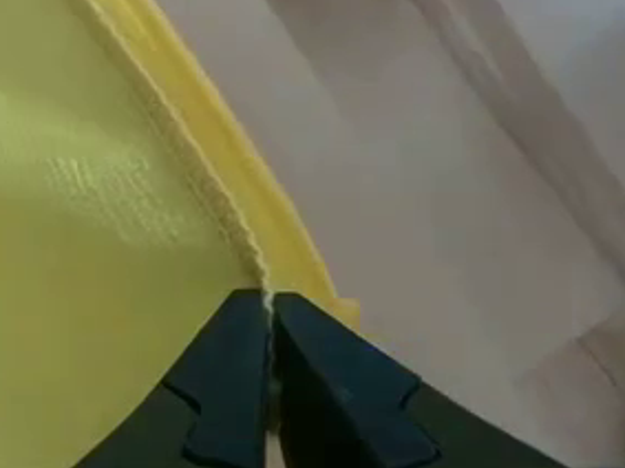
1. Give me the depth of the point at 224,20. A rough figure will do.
21 cm
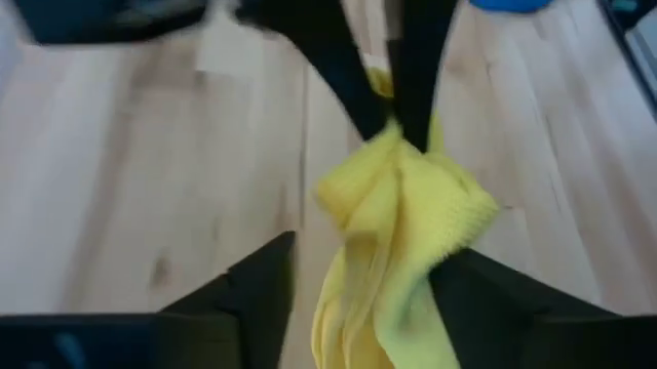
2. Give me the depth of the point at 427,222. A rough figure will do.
9 cm
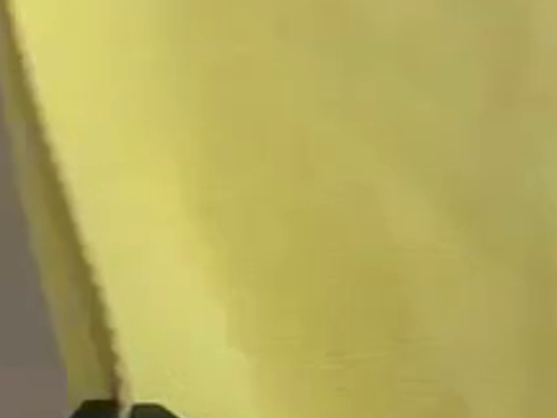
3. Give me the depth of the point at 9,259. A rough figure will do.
19 cm
